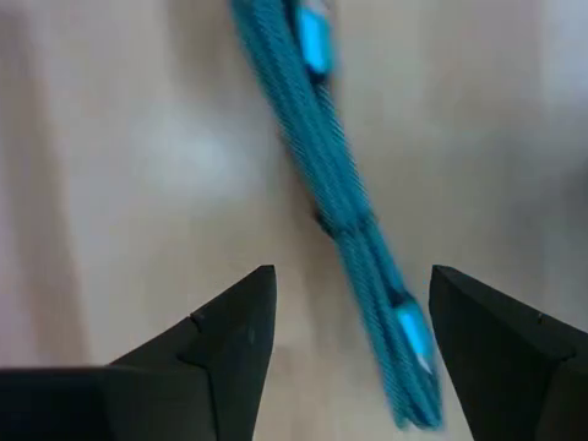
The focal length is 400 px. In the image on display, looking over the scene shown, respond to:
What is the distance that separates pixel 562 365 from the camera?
57 mm

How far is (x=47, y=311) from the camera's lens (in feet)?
0.51

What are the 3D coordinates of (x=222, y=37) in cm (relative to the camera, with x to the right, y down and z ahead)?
(-2.5, -6.4, 14.1)

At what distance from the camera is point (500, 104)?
0.14 meters

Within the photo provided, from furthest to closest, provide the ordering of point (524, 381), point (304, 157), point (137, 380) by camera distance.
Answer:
point (304, 157) > point (524, 381) > point (137, 380)

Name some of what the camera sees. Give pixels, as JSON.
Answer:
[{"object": "teal cord", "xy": [337, 195]}]

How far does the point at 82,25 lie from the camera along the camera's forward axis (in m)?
0.14

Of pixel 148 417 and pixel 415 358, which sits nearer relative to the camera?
pixel 148 417

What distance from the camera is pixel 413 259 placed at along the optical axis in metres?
0.15

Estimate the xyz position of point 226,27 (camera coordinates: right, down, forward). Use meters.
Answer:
(-0.023, -0.067, 0.140)

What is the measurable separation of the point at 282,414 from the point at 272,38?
0.14 metres

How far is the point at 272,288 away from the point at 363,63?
89 millimetres

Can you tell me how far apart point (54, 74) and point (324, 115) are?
0.314 ft

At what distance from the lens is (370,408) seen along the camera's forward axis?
0.16 metres

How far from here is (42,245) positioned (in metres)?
0.15

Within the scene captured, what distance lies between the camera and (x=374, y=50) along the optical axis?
13.9 cm

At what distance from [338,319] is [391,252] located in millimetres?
32

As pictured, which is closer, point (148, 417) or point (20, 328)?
point (148, 417)
